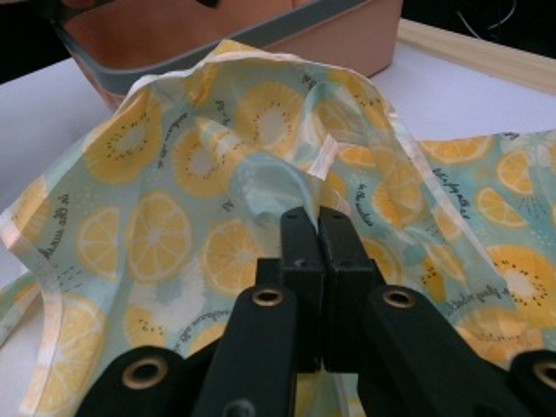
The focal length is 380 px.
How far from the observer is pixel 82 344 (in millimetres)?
170

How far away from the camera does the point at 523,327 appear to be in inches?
6.71

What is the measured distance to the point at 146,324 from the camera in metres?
0.187

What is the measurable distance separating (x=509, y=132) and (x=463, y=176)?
0.158 feet

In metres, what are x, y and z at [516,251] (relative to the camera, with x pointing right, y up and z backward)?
(0.128, -0.023, -0.204)

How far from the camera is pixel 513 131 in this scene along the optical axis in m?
0.276

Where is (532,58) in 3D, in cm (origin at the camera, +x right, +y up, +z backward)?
(25.7, 15.2, -38.3)

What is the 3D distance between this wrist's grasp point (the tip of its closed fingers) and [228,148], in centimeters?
5.5

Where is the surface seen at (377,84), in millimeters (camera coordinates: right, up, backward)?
(89, 111, -337)

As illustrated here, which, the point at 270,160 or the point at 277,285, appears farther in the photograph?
the point at 270,160

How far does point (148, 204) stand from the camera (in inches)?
7.08

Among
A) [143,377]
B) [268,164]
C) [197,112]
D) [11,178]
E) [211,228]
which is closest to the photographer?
[143,377]

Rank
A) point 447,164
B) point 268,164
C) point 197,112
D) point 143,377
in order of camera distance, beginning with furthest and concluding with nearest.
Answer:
1. point 447,164
2. point 197,112
3. point 268,164
4. point 143,377

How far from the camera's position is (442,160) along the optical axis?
25.2 centimetres

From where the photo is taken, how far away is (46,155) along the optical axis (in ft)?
1.076

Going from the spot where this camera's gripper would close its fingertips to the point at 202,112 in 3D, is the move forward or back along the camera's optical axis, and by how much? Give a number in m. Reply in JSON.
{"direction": "forward", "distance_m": 0.057}

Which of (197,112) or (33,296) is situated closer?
(197,112)

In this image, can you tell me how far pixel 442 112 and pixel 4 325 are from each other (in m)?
0.330

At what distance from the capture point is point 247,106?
17.1cm

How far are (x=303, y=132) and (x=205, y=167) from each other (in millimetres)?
50

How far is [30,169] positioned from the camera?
0.317 meters

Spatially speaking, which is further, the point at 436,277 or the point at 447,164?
the point at 447,164

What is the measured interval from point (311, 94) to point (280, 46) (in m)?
0.119

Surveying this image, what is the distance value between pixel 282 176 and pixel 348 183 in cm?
12.5

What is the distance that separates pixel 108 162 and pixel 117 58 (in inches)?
10.53

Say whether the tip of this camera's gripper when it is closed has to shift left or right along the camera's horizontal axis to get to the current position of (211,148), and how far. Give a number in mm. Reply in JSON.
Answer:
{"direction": "left", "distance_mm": 36}

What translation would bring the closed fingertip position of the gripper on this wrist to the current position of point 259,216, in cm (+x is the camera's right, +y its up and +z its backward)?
(-1.3, 0.4, -1.2)
